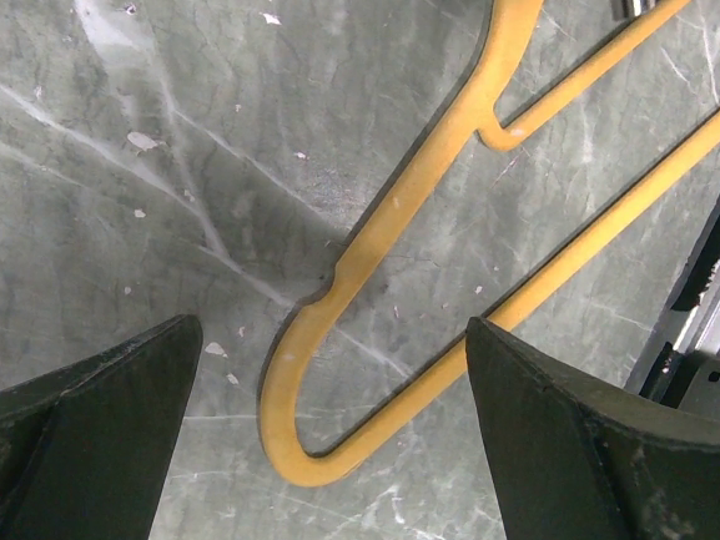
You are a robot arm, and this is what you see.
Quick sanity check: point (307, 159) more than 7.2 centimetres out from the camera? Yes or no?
Yes.
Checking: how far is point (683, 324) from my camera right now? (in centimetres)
26.2 centimetres.
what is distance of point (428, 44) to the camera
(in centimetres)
15.5 centimetres.
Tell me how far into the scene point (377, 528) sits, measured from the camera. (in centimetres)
21.4 centimetres.
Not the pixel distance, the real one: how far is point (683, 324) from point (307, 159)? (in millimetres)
228 millimetres.
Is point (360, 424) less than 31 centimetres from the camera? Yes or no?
Yes.
